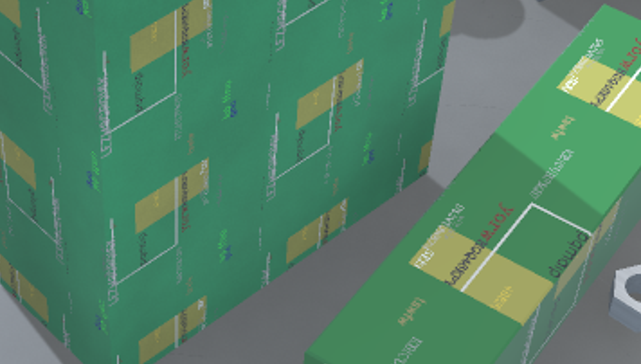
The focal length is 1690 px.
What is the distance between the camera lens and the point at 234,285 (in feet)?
1.802

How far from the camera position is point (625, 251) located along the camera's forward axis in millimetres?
587

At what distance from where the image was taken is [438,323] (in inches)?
19.94

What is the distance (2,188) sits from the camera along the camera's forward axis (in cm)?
51.5

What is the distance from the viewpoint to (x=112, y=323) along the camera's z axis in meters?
0.507

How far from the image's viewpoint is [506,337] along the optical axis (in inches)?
19.87

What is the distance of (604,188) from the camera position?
548 mm
